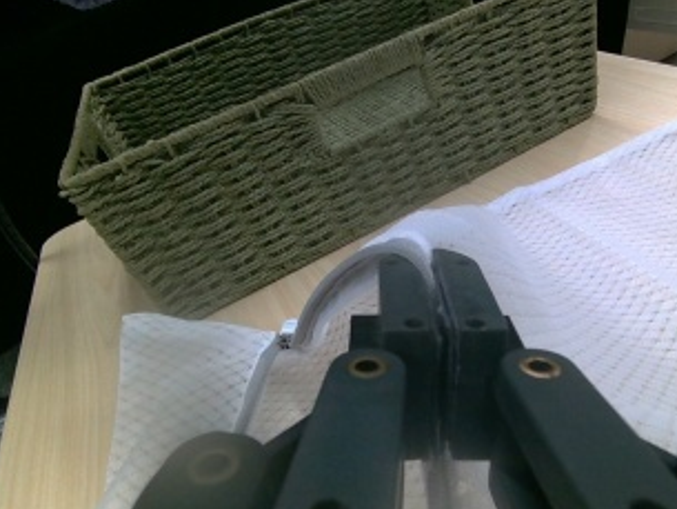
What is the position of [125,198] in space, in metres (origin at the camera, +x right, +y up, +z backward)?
(-0.124, 0.032, -0.294)

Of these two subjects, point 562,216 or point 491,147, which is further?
point 491,147

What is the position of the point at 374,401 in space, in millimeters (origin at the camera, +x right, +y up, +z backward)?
(5, -19, -63)

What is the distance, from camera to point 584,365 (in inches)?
8.54

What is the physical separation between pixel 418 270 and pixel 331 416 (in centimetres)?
5.1

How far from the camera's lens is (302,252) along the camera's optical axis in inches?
13.73

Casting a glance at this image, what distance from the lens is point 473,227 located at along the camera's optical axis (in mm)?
312

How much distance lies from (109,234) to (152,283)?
0.042 m

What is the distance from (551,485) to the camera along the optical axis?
0.051m

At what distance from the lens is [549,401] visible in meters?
0.060

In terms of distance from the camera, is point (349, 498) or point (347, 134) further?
point (347, 134)

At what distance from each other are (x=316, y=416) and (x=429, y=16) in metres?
0.576

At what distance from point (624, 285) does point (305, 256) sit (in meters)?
0.207

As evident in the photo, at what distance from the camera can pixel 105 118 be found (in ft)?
1.525

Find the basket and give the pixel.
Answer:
(334, 127)

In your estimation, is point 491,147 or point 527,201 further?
point 491,147

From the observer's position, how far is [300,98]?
0.303m

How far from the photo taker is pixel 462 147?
0.354 m
